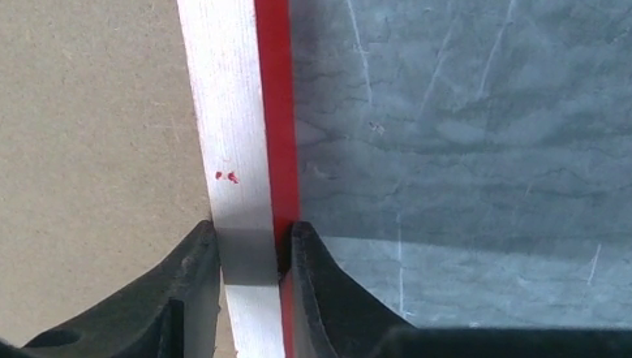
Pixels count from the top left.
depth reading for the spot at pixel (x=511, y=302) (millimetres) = 154
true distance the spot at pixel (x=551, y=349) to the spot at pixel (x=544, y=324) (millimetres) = 134
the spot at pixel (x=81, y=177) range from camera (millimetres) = 165
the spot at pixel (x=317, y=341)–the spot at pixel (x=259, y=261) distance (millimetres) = 64
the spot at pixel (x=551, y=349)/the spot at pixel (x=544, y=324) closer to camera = spot at pixel (x=551, y=349)
